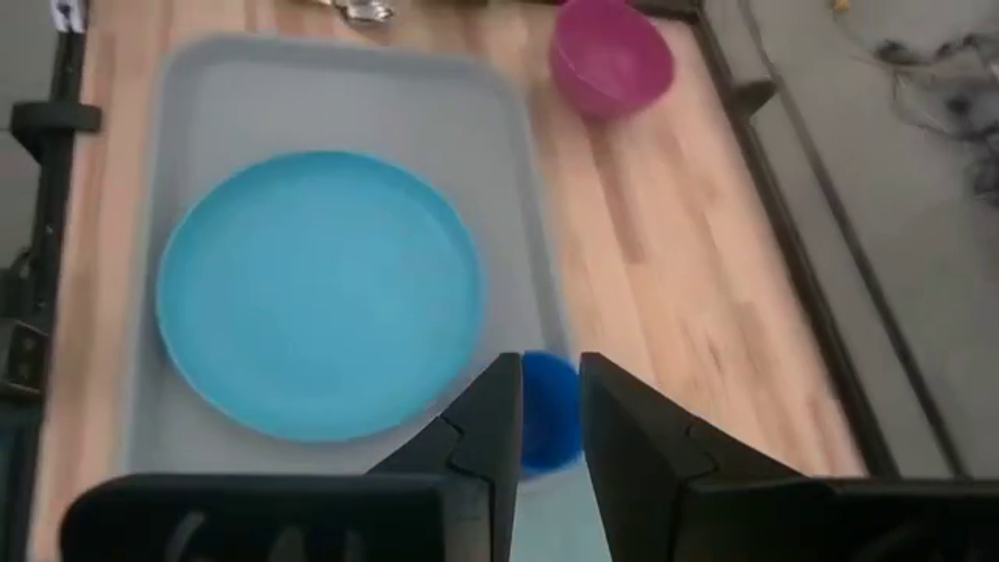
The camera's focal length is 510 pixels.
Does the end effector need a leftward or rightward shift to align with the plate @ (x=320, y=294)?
The plate @ (x=320, y=294)? left.

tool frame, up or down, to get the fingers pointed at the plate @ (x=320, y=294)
It's down.

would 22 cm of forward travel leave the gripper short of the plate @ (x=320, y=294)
yes

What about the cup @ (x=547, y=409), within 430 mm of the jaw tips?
yes

